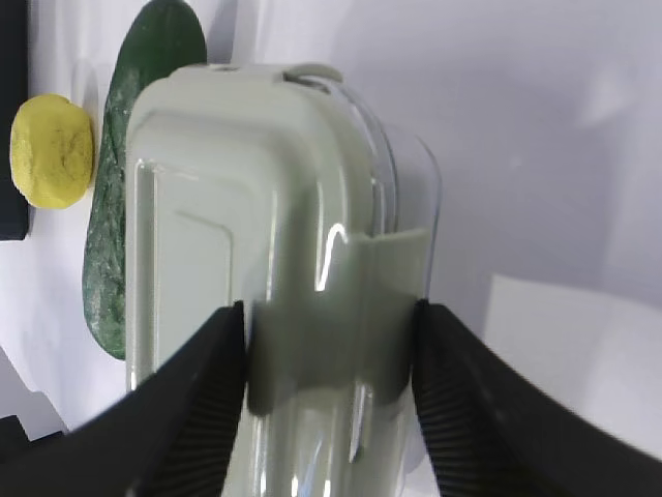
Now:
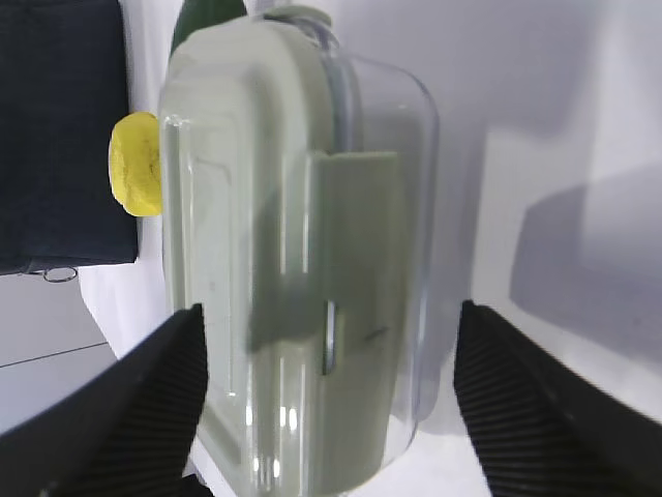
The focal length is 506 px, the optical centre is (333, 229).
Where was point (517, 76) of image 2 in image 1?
[488, 207]
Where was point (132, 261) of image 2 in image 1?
[20, 239]
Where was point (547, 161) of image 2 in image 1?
[506, 288]
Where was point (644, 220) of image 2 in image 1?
[584, 363]
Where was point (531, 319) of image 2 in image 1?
hidden
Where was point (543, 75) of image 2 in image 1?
[512, 214]
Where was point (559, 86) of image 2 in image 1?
[525, 229]
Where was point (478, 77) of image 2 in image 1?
[451, 194]
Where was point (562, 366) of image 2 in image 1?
on the gripper
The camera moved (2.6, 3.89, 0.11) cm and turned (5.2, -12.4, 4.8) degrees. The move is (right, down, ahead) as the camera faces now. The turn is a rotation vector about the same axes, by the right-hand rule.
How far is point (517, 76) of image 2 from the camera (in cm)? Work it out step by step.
Match in image 1: (488, 207)
Lens distortion: small
Without the rotation = (488, 207) rotated by (-5.2, 12.4, -4.8) degrees = (617, 234)
Parallax in y = 234 - 76 = 158 px
Pixels from centre = 234 - 229 = 5 px
Depth = (focal length * move down - pixels from centre * move ahead) / parallax = (506 * 3.89 - 5 * 0.11) / 158 = (1968.34 - 0.55) / 158 = 1967.79 / 158 = 12.5 cm
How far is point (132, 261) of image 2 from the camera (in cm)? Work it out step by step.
Match in image 1: (20, 239)
Lens distortion: small
Without the rotation = (20, 239) rotated by (-5.2, 12.4, -4.8) degrees = (157, 302)
Parallax in y = 302 - 261 = 41 px
Pixels from centre = 302 - 229 = 73 px
Depth = (focal length * move down - pixels from centre * move ahead) / parallax = (506 * 3.89 - 73 * 0.11) / 41 = (1968.34 - 8.03) / 41 = 1960.31 / 41 = 47.8 cm
